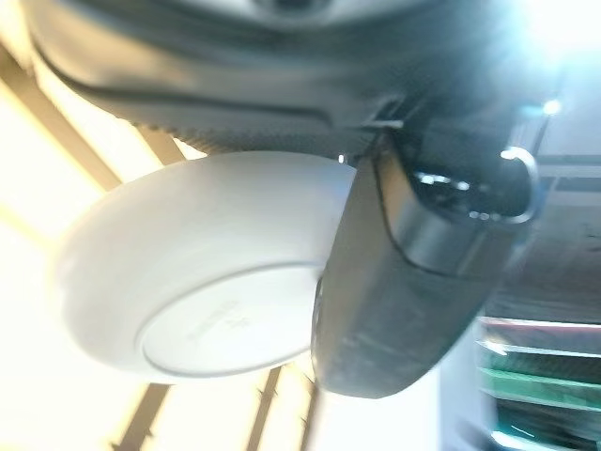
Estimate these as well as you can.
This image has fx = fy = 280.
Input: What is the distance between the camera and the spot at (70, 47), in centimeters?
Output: 5.2
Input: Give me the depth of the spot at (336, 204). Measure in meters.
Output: 0.082
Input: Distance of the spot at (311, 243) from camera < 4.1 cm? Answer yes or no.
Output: No.
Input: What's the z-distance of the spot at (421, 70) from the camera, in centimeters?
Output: 5.3
